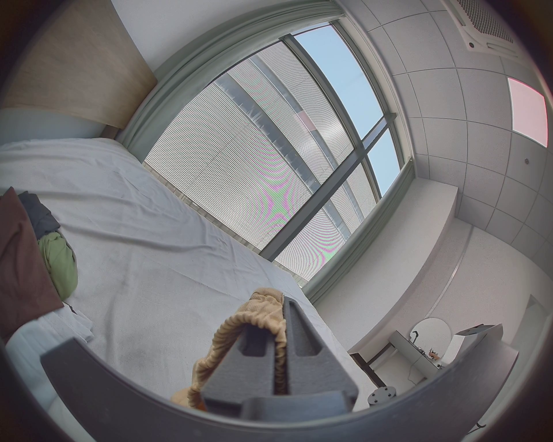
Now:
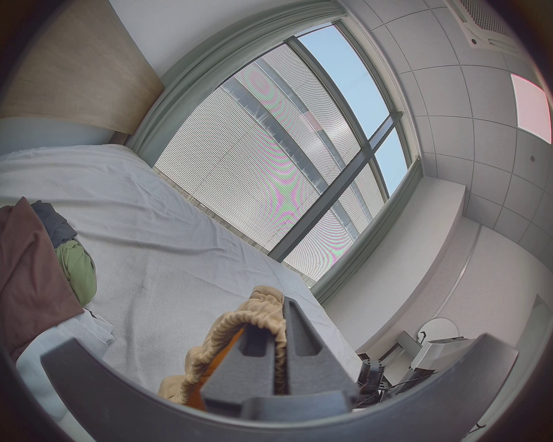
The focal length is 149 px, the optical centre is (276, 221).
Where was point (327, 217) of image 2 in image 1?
[319, 216]
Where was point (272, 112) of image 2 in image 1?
[265, 111]
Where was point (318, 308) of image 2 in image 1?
[310, 308]
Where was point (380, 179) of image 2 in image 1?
[373, 179]
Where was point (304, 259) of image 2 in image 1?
[295, 259]
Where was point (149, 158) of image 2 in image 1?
[139, 153]
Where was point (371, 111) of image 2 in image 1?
[365, 111]
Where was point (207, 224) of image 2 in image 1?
[196, 222]
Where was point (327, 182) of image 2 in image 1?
[320, 182]
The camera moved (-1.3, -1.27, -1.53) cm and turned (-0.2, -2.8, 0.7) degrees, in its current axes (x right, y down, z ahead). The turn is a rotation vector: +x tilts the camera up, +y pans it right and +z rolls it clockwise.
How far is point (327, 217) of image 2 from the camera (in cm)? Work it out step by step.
In image 1: (319, 216)
Lens distortion: small
With the camera's turn undone = (319, 216) rotated by (0.2, 2.8, -0.7) degrees = (327, 215)
Parallax in y = 215 - 217 = -2 px, too small to triangulate
Depth: about 154.3 cm
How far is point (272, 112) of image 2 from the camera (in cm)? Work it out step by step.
In image 1: (265, 111)
Lens distortion: too large to triangulate
Depth: about 106.6 cm
